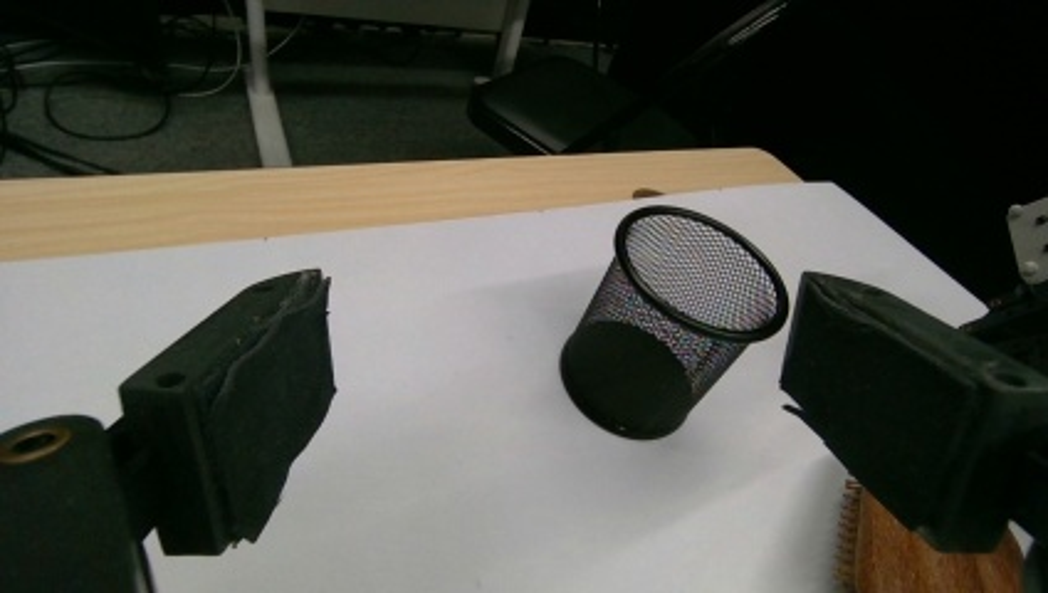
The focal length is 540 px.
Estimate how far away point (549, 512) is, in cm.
25.9
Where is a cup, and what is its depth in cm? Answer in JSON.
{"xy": [633, 366], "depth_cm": 26.9}
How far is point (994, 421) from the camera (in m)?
0.064
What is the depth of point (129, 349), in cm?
25.8
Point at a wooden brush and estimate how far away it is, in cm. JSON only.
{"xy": [888, 562], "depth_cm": 24.0}
